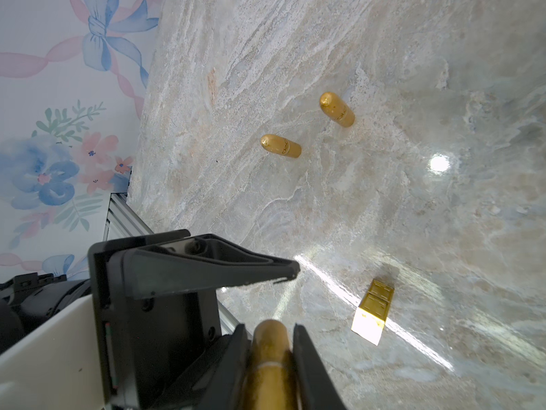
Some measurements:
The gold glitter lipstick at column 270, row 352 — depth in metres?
0.079
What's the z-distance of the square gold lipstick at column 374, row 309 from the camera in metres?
0.203
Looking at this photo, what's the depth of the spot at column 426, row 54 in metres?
0.223
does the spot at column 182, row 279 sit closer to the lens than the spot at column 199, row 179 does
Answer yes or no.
yes
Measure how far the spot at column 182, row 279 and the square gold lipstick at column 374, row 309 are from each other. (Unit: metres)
0.172
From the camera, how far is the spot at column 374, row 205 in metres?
0.255
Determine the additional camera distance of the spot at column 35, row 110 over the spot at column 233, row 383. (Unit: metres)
0.357
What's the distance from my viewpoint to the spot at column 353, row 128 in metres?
0.264
